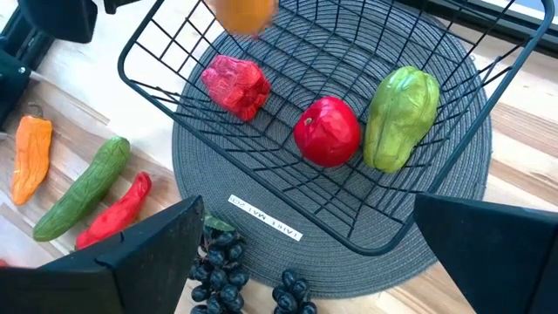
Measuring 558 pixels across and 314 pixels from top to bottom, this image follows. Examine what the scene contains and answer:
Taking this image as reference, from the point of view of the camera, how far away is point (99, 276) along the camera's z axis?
0.176ft

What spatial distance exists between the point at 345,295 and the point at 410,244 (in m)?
0.088

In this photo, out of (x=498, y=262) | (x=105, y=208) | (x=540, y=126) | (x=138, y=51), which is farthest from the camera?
(x=138, y=51)

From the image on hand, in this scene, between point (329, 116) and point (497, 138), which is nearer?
point (329, 116)

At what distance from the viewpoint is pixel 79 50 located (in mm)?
434

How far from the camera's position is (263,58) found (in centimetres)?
36.4

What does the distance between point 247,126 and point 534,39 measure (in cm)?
27.7

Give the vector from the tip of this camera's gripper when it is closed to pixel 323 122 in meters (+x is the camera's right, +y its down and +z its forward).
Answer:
(0.026, -0.052, 0.160)

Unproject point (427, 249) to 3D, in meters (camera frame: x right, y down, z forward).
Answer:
(0.150, 0.096, 0.296)

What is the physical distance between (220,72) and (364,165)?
0.194 m

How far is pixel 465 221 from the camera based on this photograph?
81mm

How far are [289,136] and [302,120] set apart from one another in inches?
2.28

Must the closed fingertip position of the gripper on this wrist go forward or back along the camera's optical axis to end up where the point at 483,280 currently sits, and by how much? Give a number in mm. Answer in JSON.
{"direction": "back", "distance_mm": 33}

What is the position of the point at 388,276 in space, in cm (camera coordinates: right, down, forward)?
(11.0, 12.7, 29.9)

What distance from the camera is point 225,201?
0.347 meters

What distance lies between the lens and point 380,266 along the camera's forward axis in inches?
11.88

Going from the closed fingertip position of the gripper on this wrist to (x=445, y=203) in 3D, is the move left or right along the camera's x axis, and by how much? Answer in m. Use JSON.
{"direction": "right", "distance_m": 0.040}

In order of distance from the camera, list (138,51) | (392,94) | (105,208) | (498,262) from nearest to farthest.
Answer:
(498,262), (392,94), (105,208), (138,51)

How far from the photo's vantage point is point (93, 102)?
413mm

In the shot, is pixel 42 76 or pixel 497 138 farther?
pixel 42 76

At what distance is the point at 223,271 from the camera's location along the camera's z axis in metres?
0.297

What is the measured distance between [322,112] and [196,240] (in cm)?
20.1

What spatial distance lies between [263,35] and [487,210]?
0.354 meters

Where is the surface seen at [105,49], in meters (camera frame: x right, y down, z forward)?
(-0.272, -0.165, 0.424)

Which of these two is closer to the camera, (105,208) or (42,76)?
(105,208)

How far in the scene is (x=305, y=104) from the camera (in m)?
0.345

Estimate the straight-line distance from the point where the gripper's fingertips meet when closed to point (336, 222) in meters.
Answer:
0.220
